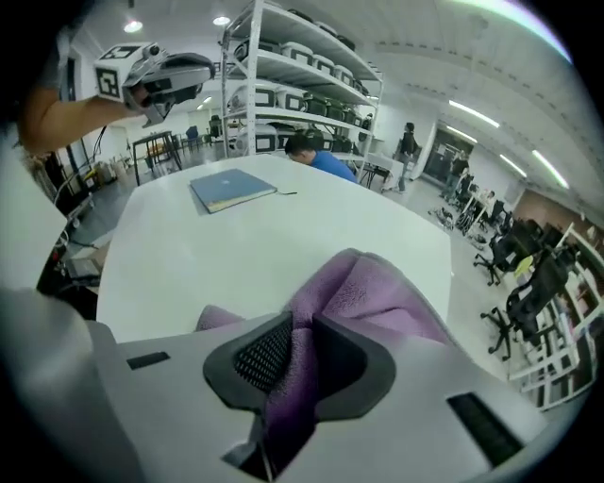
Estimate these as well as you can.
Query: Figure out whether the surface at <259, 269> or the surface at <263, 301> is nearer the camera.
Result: The surface at <263, 301>
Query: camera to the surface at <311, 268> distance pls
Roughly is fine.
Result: 165 mm
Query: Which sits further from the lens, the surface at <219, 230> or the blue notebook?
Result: The blue notebook
